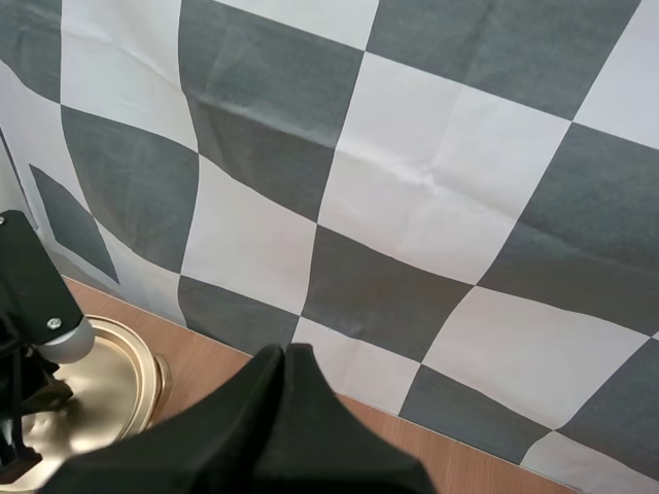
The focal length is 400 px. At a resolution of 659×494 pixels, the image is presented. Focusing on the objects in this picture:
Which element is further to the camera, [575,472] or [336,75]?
[575,472]

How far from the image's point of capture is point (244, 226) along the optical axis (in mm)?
439

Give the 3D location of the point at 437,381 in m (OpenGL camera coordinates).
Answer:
(0.124, -0.154, -0.471)

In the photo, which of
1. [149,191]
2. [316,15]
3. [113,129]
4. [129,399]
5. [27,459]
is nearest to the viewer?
[27,459]

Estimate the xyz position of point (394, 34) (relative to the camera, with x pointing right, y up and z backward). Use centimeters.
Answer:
(4.6, 15.8, -28.8)

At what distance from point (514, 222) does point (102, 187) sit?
449 millimetres

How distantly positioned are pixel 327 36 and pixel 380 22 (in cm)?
4.1

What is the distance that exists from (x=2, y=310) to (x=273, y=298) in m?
0.294

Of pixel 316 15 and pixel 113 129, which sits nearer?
pixel 316 15

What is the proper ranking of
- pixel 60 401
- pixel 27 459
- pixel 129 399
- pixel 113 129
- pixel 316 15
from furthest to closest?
pixel 113 129, pixel 129 399, pixel 60 401, pixel 316 15, pixel 27 459

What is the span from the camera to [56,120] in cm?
44.2

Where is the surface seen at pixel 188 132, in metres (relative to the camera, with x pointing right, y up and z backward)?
(-0.147, 0.122, -0.408)

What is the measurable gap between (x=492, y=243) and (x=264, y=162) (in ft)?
0.708

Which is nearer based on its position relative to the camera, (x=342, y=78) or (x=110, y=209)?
(x=342, y=78)

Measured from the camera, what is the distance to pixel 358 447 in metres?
0.060

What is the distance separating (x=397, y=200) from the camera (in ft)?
1.115

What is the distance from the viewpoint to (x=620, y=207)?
277 mm

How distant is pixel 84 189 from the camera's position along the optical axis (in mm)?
492

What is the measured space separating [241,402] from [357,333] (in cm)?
40.9

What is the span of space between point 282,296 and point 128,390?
7.41 inches

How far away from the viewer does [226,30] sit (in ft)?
1.064

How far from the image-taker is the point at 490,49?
27.2cm

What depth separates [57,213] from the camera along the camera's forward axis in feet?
2.024
